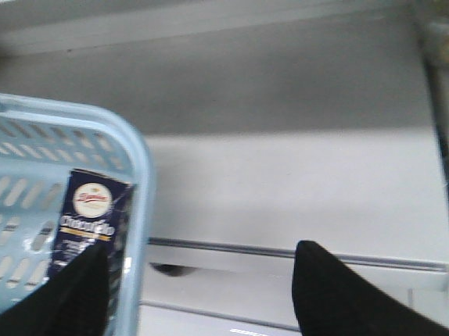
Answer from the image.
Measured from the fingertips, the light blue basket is 306 mm away.
